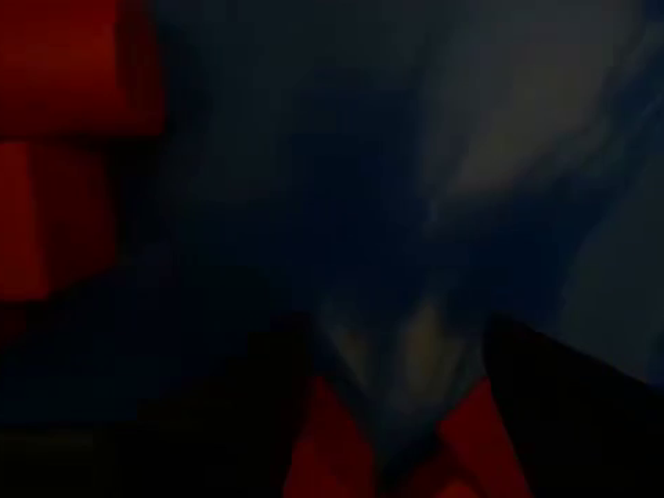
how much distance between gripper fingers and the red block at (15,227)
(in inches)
About 3.2 inches.
